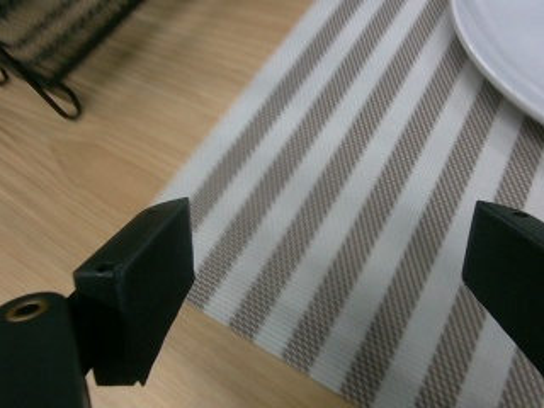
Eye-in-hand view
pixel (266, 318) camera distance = 13.7 centimeters
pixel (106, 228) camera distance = 16.6 centimeters
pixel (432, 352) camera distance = 12.3 centimeters
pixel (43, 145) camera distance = 19.6 centimeters
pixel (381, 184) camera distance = 15.6 centimeters
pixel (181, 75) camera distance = 20.6 centimeters
